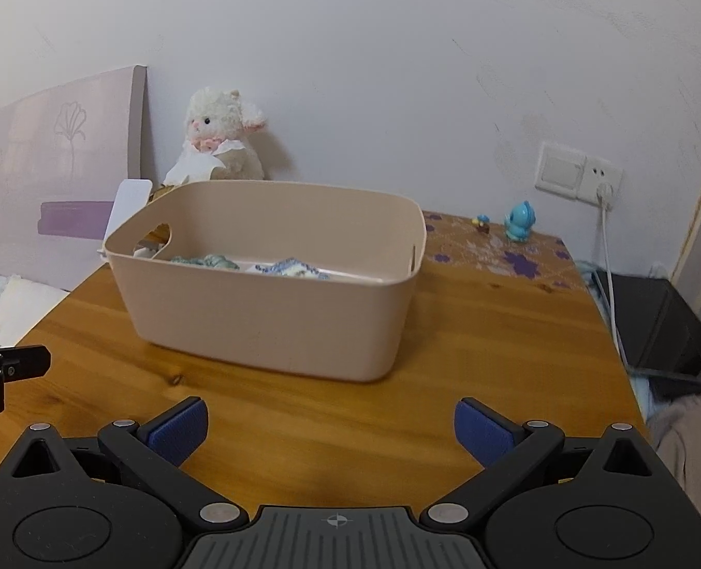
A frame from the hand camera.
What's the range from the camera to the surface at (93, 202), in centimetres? 71.3 centimetres.
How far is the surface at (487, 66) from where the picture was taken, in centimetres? 54.4 centimetres.
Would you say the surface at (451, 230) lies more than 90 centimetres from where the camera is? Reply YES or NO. NO.
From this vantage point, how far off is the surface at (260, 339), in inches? 12.3 inches.
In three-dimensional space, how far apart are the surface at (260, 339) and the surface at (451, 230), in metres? 0.430 metres.
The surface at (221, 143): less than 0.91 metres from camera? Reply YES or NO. YES.
